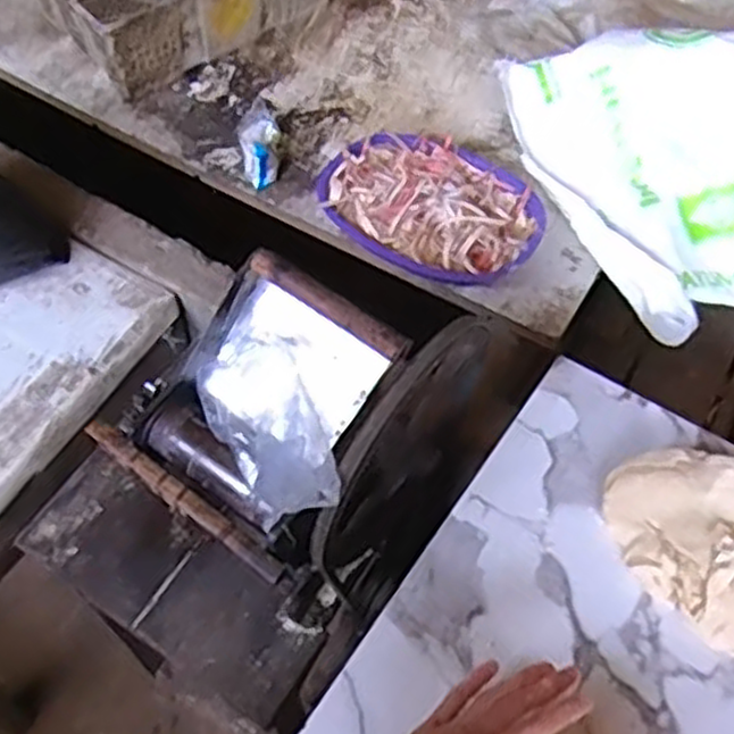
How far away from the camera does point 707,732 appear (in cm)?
65.0

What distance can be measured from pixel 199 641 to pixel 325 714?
292 millimetres

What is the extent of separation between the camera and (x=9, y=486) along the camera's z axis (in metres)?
1.005

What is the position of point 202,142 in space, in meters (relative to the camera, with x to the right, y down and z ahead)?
(-0.254, -0.347, 1.273)

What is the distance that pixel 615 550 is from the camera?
2.344ft

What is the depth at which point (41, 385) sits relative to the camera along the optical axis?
1.064 meters

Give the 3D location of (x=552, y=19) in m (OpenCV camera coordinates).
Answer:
(0.315, -0.588, 1.409)

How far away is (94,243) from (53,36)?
0.466 m

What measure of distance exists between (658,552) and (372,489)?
23.7 cm

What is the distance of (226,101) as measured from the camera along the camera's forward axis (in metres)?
1.343

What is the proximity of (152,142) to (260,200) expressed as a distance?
8.31 inches

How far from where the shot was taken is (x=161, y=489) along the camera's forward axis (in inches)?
29.39

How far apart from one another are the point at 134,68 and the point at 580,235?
0.734 metres

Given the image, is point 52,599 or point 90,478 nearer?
point 90,478

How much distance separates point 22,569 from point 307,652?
863mm

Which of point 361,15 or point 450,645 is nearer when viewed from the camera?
point 450,645

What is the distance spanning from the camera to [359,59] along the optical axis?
139.2cm

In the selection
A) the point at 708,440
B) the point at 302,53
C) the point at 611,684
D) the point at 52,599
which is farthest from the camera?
the point at 52,599

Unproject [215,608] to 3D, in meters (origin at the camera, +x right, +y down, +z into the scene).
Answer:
(-0.162, 0.256, 0.909)

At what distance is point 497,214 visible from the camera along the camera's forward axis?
110.0cm

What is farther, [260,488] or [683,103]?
[683,103]

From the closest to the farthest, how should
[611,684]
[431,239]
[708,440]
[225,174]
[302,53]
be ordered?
[611,684] → [708,440] → [431,239] → [225,174] → [302,53]

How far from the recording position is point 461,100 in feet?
4.366
